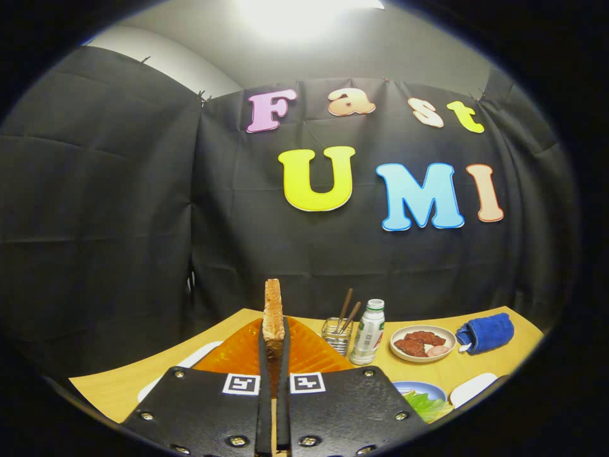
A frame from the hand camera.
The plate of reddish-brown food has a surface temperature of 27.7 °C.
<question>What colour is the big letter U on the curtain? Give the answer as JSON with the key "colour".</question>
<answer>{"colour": "yellow"}</answer>
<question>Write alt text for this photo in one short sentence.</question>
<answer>A gripper holds a piece of bread above a table of food, with colourful letters on a black curtain behind.</answer>
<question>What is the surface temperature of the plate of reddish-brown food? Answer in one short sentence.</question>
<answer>Its surface temperature is 27.7 °C.</answer>
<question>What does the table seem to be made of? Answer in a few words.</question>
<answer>Light wood or wood-look material</answer>
<question>What is the distance between point (418, 176) and the white bottle at pixel (370, 332), measured point to point?</question>
<answer>69cm.</answer>
